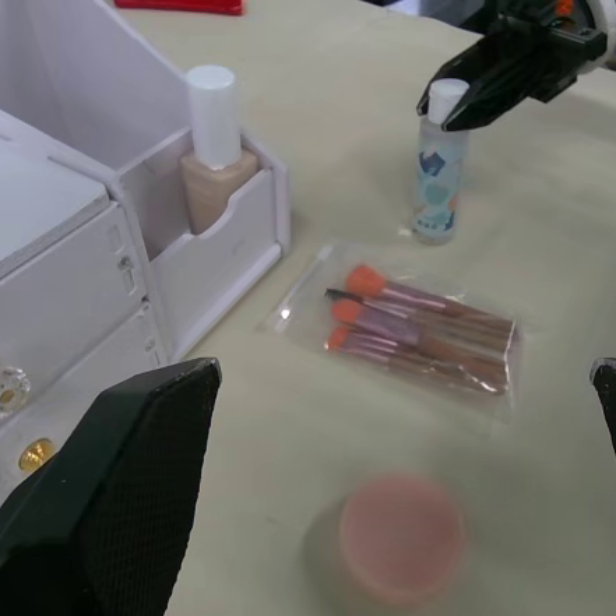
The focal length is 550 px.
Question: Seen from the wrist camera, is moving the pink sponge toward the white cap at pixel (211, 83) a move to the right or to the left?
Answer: left

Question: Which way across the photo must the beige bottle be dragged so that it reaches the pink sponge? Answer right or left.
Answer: right

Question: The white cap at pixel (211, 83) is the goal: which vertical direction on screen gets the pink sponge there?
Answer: up

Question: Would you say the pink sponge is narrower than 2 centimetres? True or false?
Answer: false

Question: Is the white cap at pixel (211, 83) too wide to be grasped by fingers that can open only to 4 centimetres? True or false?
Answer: false

